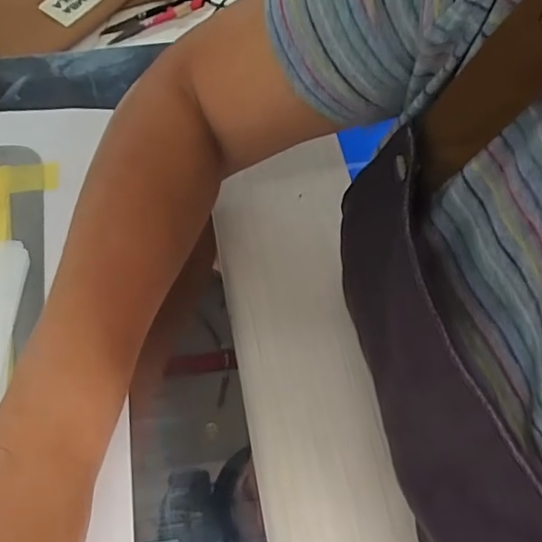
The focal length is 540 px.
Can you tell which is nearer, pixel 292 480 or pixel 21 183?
pixel 292 480

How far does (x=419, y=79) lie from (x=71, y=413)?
0.22m

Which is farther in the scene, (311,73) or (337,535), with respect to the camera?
(337,535)

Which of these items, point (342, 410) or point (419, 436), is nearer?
point (419, 436)

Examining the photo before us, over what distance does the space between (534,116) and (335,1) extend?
0.10m

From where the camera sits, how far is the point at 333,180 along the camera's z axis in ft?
1.44

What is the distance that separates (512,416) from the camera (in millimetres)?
242

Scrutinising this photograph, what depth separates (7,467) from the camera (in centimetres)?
21.9

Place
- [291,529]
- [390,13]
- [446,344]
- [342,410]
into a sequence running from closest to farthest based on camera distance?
1. [446,344]
2. [390,13]
3. [291,529]
4. [342,410]

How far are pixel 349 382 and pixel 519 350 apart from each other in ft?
0.47

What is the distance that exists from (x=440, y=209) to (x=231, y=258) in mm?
166

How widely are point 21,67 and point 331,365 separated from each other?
0.34 metres

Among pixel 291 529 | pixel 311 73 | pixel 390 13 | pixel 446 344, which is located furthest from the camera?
pixel 291 529

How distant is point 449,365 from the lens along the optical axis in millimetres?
220

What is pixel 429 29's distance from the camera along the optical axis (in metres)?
0.24

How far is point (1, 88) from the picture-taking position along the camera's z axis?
1.364 feet

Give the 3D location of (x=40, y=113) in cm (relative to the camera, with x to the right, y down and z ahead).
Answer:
(-18.5, -12.6, 40.9)

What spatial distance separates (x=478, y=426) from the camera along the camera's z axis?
21.1cm

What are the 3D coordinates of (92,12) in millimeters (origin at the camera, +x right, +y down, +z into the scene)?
(-166, -239, 480)

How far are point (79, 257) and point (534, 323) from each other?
0.20 meters

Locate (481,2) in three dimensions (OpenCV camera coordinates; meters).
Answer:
(0.078, -0.103, 0.222)

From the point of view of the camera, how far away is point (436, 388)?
22.8cm

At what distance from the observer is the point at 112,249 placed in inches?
10.91
